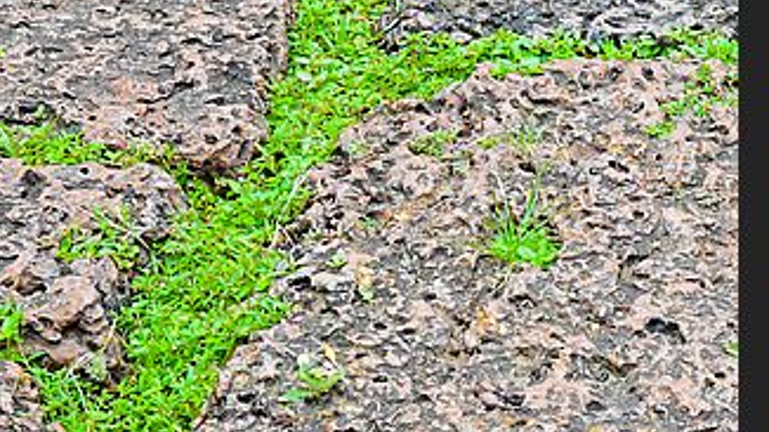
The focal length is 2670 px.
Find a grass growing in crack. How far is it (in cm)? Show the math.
Pixel: (524, 234)
Endpoints: (524, 263), (531, 187)
Span in the image = √((531 − 524)² + (263 − 187)²) = 76 px
Real span ≈ 5.1 cm
Depth = focal length × real span / span in the image = 2670 × 5.1 / 76 = 179.2 cm
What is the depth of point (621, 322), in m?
1.758
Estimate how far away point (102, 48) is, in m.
1.982
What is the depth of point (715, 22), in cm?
199.4
